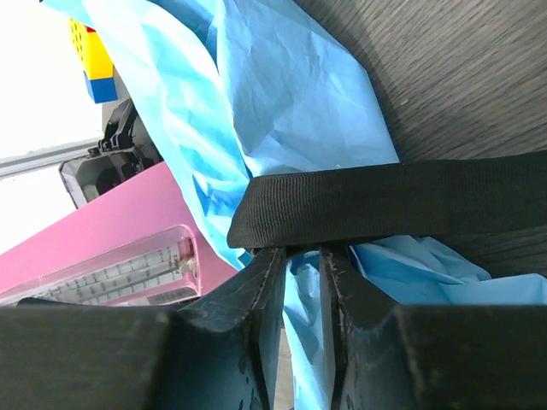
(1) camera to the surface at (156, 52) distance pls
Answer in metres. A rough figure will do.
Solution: 0.18 metres.
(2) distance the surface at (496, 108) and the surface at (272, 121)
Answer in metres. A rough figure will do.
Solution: 0.09 metres.
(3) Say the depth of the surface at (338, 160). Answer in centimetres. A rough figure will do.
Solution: 16 centimetres.
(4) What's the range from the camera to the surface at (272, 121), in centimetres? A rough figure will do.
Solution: 16 centimetres.
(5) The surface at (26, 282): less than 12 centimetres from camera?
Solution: No.
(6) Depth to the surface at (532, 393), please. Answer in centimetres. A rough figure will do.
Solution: 3 centimetres.
